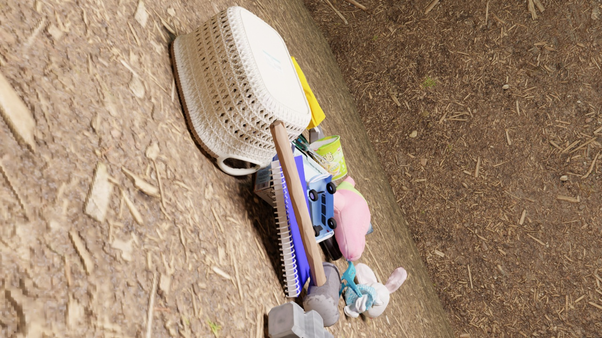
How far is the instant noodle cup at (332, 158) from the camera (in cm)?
121.8
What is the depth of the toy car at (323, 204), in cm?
86.0
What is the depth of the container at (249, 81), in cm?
68.6
